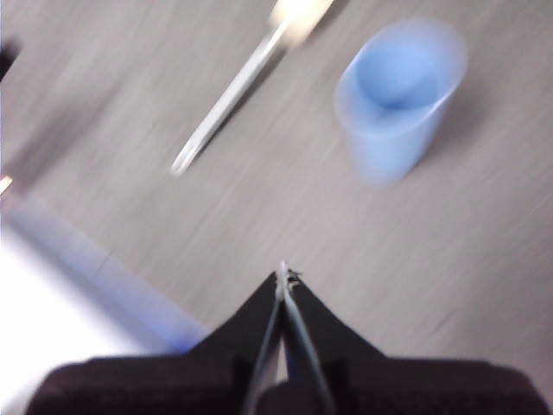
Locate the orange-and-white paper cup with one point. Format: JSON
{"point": null}

